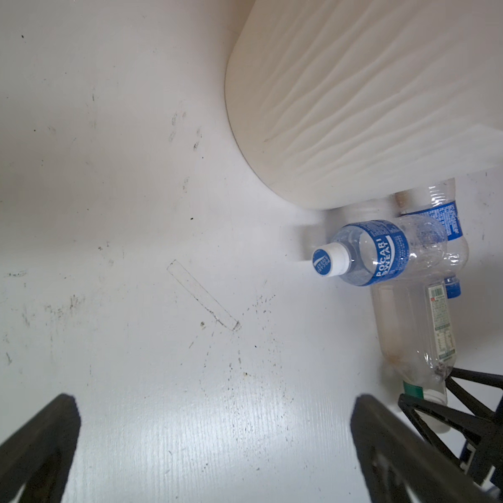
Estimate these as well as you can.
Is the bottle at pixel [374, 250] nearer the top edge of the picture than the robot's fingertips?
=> Yes.
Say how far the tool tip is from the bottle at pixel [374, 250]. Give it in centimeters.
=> Looks like 23.6 centimeters.
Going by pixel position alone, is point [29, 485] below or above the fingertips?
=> Point [29, 485] appears below the fingertips in the shot.
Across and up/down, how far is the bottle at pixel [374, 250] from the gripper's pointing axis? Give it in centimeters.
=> It's 15.2 centimeters right and 3.3 centimeters down in the gripper's frame.
